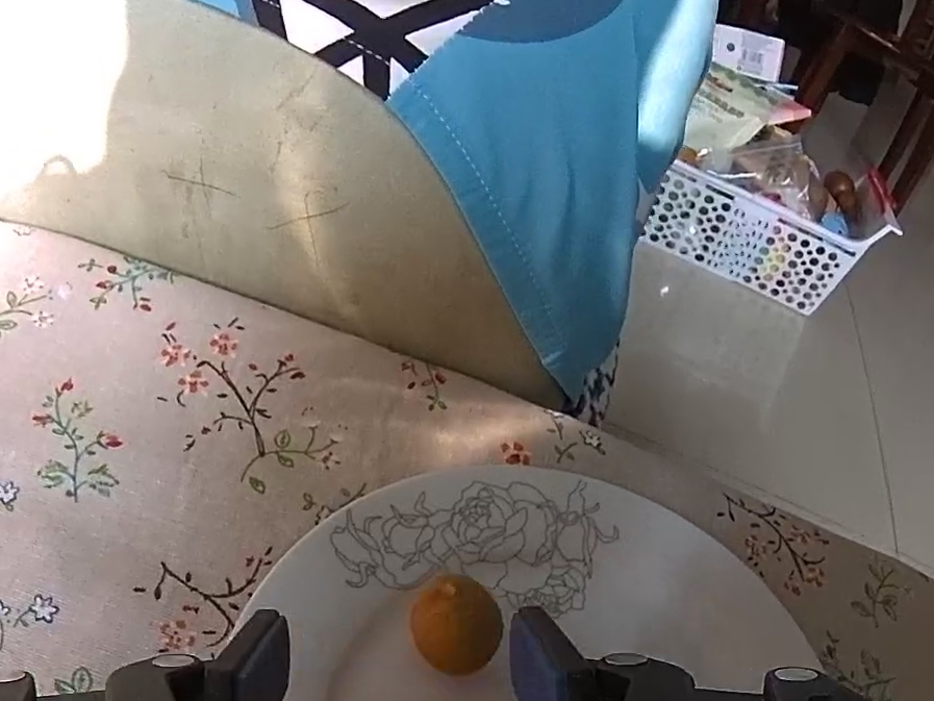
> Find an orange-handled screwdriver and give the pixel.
Can't see any orange-handled screwdriver
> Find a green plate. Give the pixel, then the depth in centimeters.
No green plate in view
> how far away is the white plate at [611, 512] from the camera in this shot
26.6 cm
